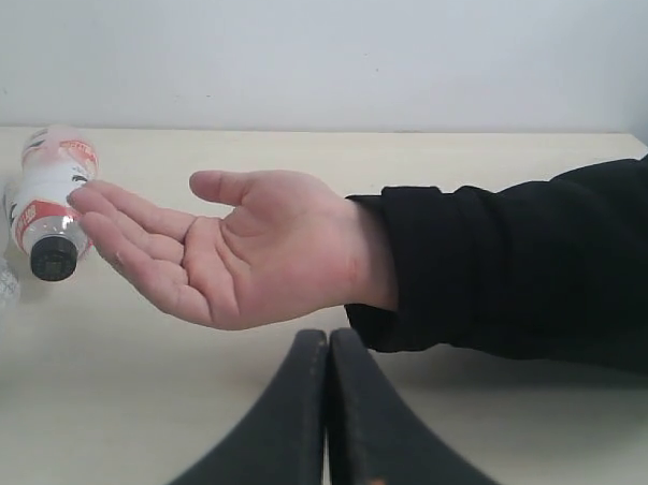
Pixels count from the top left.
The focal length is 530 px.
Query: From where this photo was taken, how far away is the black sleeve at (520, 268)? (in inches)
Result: I'd estimate 10.3 inches.
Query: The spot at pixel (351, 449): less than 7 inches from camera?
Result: Yep.
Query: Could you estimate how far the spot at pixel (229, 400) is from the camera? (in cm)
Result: Looks like 33.9 centimetres.
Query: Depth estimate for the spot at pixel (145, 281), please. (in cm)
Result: About 24.4 centimetres.
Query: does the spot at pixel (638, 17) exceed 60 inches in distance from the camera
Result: Nope.
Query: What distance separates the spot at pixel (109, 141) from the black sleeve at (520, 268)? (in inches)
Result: It comes to 21.2 inches.
